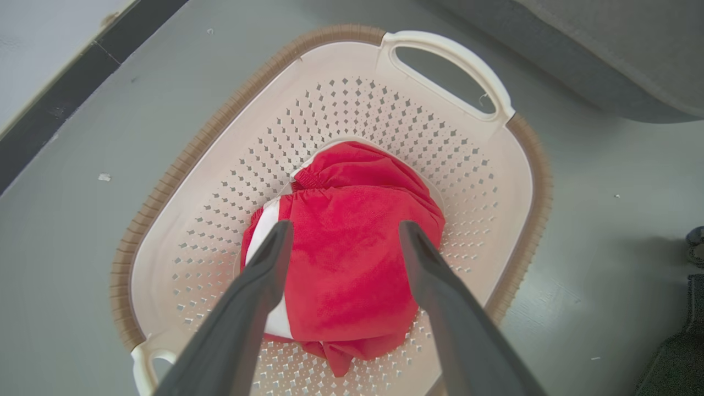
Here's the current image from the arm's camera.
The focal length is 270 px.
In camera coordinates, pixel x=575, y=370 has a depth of 256 millimeters.
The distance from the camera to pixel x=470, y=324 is 61 millimeters.
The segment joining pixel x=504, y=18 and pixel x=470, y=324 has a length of 308 millimeters.
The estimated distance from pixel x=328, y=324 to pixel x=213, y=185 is 150 millimeters.
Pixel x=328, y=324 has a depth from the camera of 186 millimeters.
